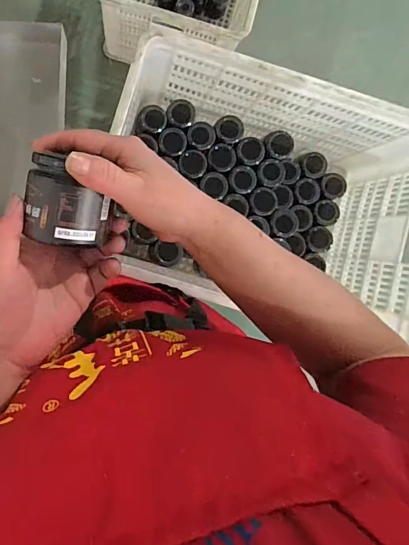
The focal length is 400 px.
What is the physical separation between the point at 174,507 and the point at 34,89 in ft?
1.836

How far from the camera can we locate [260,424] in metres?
0.257

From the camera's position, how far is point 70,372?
0.289 meters

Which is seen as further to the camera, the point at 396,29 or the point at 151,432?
the point at 396,29

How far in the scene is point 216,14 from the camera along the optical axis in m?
1.217

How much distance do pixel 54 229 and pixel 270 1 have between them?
196.9 cm

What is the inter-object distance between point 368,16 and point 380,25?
79mm

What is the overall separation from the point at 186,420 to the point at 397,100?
4.657 feet

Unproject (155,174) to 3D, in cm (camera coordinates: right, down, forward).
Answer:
(-3.7, -7.3, 28.7)

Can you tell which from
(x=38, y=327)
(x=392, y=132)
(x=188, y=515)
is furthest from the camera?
(x=392, y=132)

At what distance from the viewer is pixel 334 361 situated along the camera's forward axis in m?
0.367

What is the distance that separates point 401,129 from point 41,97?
650 millimetres

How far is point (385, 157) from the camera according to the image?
0.958 meters

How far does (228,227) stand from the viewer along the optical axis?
0.325m

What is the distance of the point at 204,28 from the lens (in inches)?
37.27

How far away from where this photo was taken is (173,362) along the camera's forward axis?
0.919 ft

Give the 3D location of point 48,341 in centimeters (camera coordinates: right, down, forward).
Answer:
(-11.9, 5.0, 30.5)

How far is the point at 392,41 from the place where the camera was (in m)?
1.349

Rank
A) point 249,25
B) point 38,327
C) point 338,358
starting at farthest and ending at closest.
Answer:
point 249,25 > point 338,358 > point 38,327

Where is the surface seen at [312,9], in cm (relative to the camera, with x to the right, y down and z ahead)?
(45.8, -111.8, 163.3)

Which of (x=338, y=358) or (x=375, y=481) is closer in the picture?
(x=375, y=481)

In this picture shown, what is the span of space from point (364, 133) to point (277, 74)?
25.7 centimetres

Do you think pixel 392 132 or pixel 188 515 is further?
pixel 392 132
